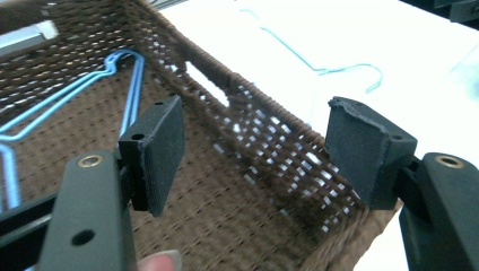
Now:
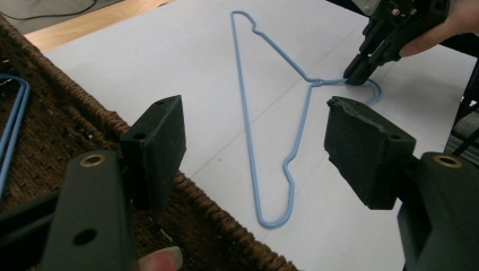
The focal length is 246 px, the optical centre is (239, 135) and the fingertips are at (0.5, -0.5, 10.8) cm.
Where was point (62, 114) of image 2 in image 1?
[180, 79]
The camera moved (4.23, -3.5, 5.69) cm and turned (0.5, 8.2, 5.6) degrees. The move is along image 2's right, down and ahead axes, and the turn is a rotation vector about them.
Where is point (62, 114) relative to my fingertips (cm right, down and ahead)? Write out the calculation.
Same point in image 1: (180, 79)
Lens distortion: small
With the camera's turn undone = (180, 79) rotated by (-0.5, -8.2, -5.6) degrees = (136, 87)
Parallax in x = 136 - 62 = 74 px
Pixels from centre = 136 - 239 = -103 px
Depth = (focal length * move right - pixels from centre * move ahead) / parallax = (246 * 4.23 - (-103) * 5.69) / 74 = (1040.58 - (-586.07)) / 74 = 1626.65 / 74 = 22.0 cm
Right of the camera: about -16.0 cm
Down from the camera: about -1.9 cm
Offset = (right, down, depth) - fingertips = (-16.0, -1.9, 22.0) - (0.5, -0.5, 10.8) = (-16.5, -1.4, 11.2) cm
Is that point where the fingertips would close? no
